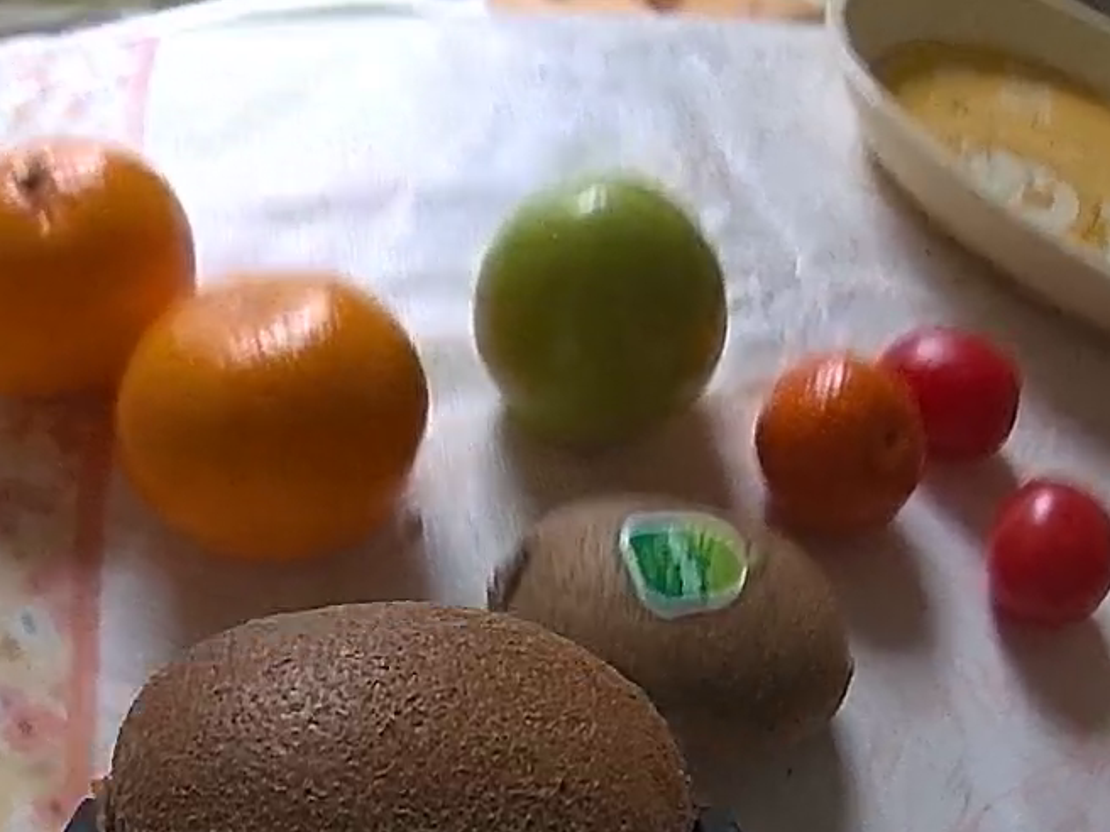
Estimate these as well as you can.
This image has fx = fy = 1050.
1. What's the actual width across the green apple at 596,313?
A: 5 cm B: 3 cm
A: 5 cm
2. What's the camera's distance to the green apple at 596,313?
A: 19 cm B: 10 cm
A: 19 cm
